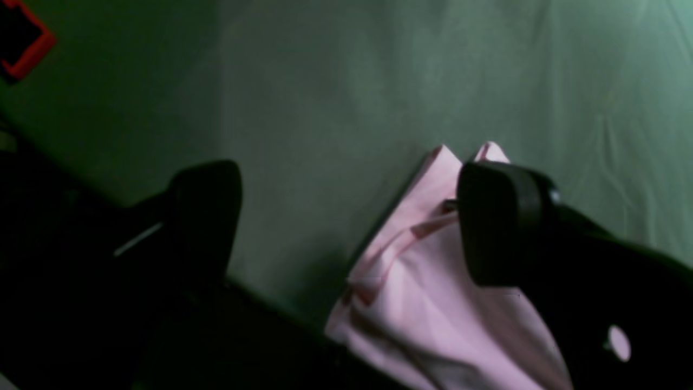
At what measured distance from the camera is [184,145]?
0.151 m

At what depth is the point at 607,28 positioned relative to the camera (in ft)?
0.782

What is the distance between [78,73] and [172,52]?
4.4 centimetres

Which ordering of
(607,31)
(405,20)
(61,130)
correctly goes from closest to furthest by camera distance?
1. (61,130)
2. (405,20)
3. (607,31)

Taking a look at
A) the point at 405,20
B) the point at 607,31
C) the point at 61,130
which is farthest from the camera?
the point at 607,31

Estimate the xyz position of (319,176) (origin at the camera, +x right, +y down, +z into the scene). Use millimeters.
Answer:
(-19, -12, 170)

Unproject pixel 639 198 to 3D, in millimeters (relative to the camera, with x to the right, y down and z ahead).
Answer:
(241, 0, 243)

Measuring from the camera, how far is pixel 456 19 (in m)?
0.200

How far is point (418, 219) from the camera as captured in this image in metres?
0.181

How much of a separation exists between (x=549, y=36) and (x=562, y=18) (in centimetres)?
2.2

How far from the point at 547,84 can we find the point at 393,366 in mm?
225

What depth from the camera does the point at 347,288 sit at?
0.555 ft

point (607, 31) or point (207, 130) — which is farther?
point (607, 31)

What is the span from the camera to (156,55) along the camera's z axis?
14.9cm

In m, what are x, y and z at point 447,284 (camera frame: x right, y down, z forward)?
(0.059, 0.053, 0.182)

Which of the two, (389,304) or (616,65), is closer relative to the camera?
(389,304)

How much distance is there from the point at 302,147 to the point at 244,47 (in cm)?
6.3

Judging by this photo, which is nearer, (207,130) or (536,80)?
(207,130)

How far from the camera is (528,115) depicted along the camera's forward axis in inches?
8.36

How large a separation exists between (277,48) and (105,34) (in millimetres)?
83

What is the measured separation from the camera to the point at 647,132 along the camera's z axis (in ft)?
0.817

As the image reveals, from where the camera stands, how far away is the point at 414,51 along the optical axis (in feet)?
0.626

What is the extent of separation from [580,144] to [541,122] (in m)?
0.041
